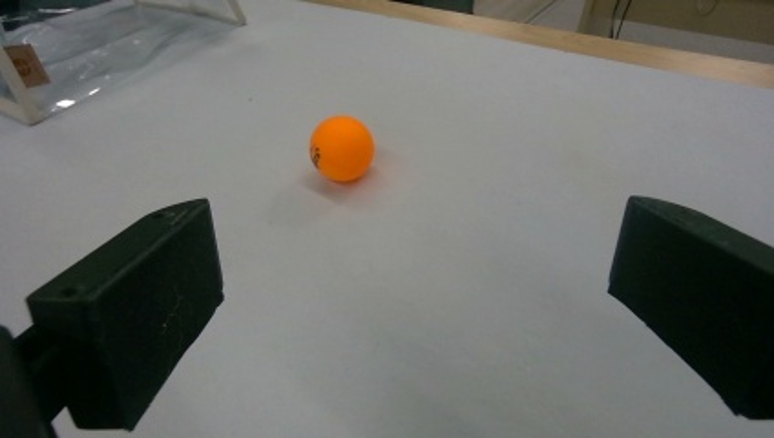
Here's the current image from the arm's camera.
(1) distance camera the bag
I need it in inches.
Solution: 16.8
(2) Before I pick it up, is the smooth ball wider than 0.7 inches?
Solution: Yep.
